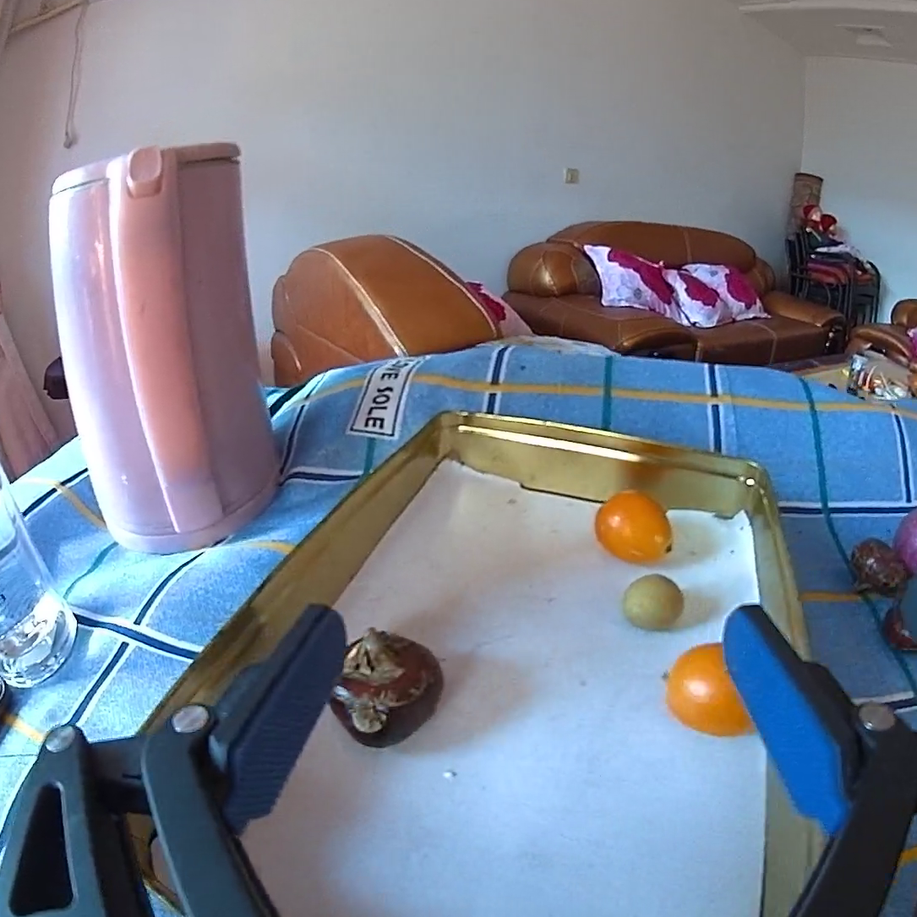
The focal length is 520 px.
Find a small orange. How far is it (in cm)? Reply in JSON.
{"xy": [699, 695], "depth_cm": 16.0}
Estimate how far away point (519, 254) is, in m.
2.55
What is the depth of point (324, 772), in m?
0.15
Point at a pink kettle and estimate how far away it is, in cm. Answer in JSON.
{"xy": [145, 230], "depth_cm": 14.0}
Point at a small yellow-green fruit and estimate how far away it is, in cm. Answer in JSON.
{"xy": [652, 603], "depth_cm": 21.6}
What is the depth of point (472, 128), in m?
2.12
